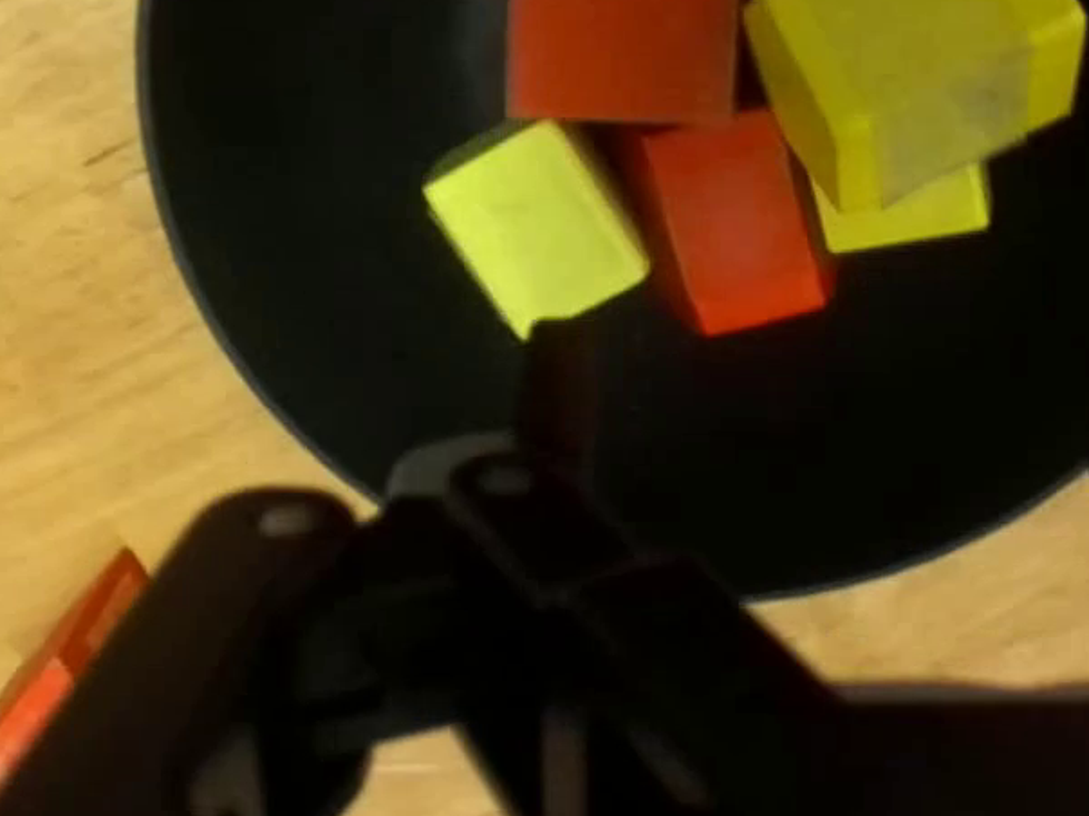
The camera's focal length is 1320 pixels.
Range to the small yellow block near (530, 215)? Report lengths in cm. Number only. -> 22.9
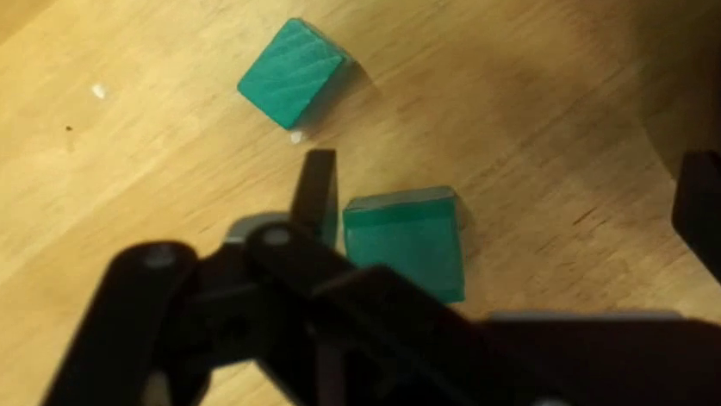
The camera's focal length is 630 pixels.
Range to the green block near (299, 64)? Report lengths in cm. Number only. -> 21.6
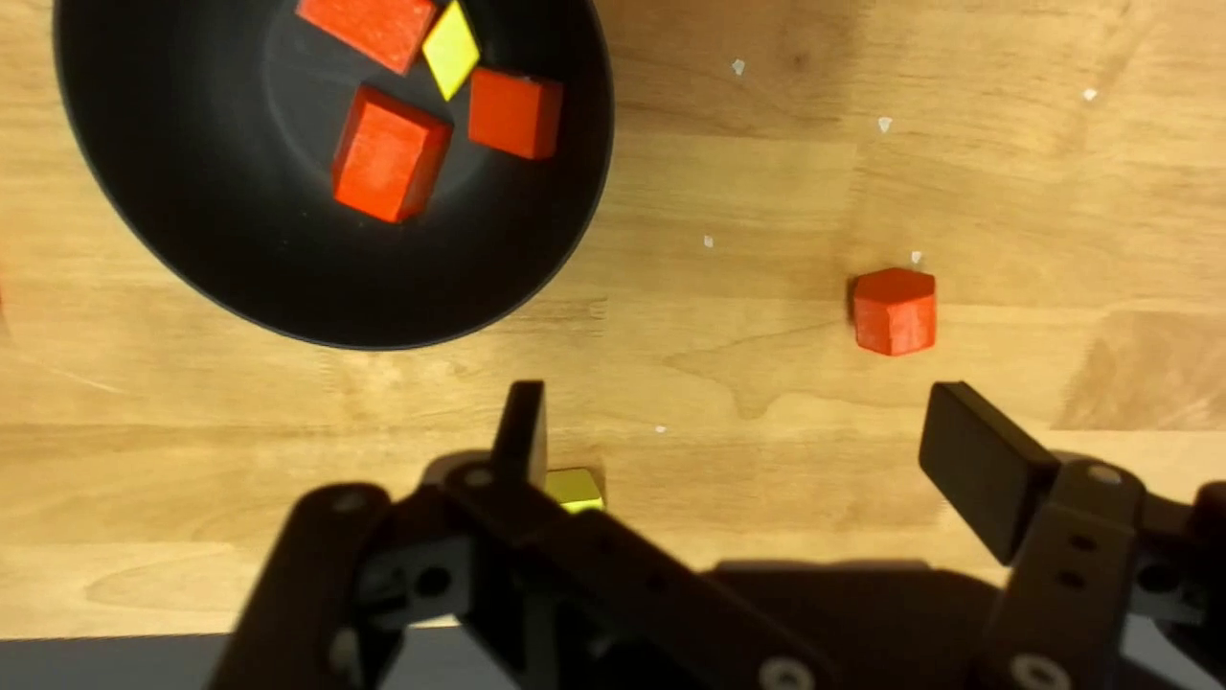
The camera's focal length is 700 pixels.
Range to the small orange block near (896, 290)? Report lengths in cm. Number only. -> 32.7
